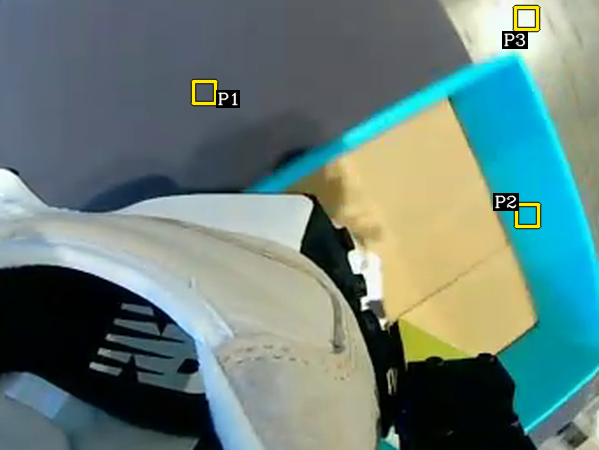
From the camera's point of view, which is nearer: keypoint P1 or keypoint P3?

keypoint P1

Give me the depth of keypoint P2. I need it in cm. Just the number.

33.6

